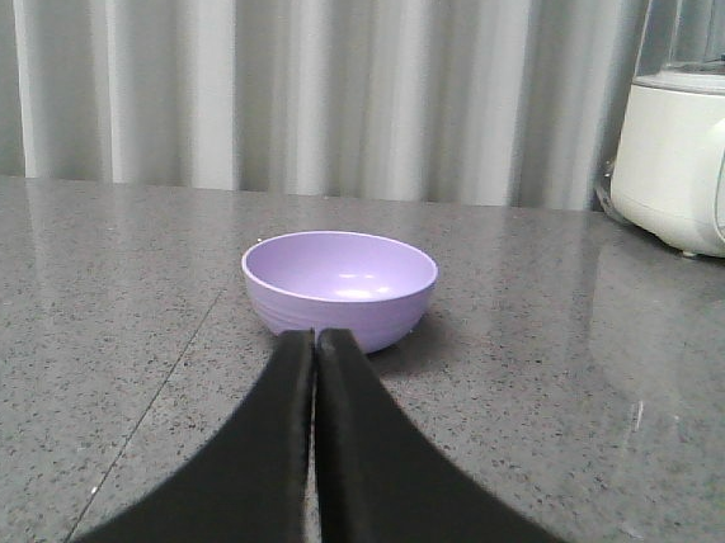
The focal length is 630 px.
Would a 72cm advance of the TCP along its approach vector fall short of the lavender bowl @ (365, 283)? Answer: No
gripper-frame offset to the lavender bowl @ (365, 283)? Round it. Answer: Right 4cm / down 15cm / forward 33cm
